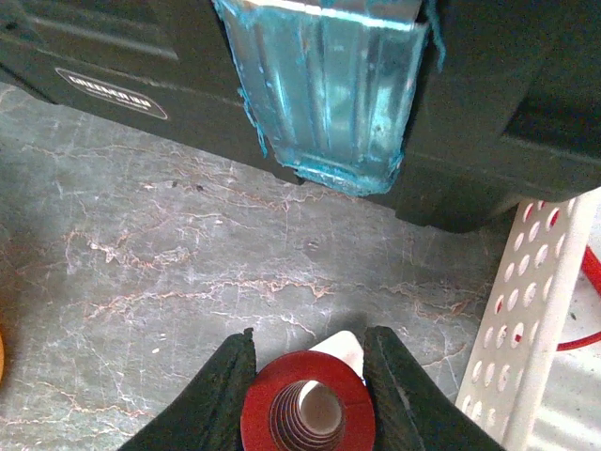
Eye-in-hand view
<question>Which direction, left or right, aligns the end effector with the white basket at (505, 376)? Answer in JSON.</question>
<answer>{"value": "right"}</answer>
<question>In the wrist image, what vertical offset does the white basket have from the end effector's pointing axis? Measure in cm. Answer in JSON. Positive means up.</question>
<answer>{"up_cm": -2.0}</answer>
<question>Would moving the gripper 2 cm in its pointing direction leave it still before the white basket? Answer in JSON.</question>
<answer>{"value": false}</answer>
